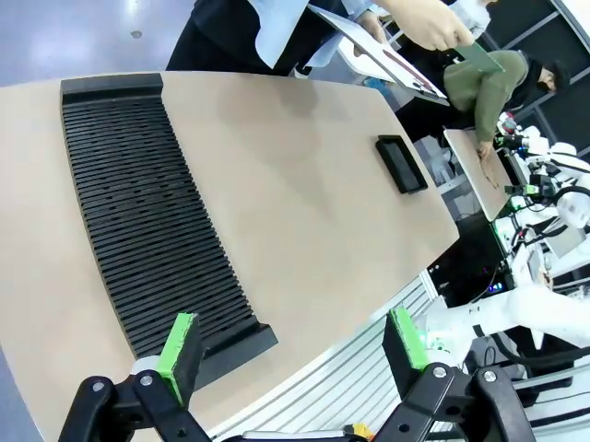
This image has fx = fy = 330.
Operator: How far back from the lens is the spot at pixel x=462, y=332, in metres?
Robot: 0.891 metres.
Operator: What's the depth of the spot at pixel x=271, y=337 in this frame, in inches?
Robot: 17.3 inches.
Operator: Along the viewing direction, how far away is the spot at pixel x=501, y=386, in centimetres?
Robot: 8.3 centimetres.
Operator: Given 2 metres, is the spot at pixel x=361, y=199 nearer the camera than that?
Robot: Yes.
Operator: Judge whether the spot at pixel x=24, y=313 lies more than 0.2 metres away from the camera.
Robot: Yes.
